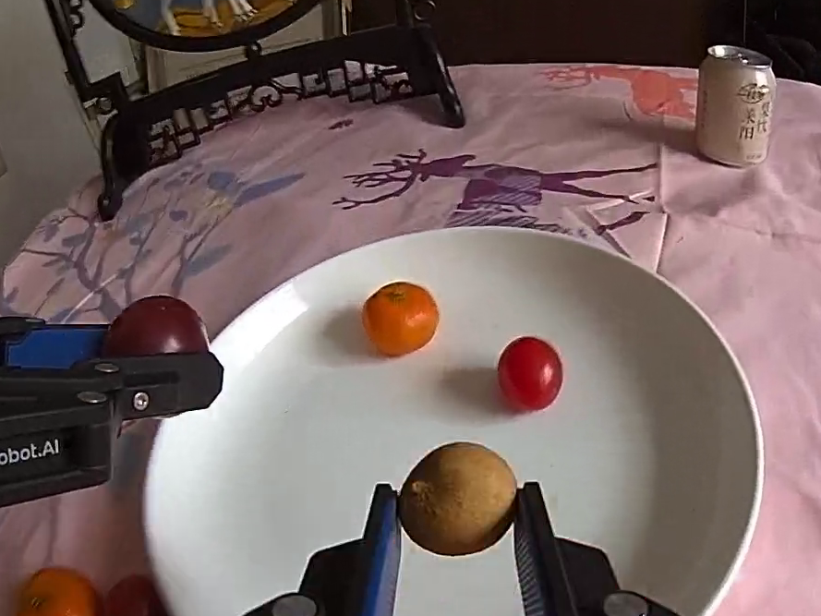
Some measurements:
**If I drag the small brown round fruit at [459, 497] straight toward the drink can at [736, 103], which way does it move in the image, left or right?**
Right

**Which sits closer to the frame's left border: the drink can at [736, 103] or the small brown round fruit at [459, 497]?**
The small brown round fruit

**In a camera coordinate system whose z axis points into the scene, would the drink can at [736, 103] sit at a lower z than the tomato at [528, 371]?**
No

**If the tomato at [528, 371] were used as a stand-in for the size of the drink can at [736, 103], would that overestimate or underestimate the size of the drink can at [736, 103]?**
Underestimate

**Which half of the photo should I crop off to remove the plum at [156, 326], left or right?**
Left

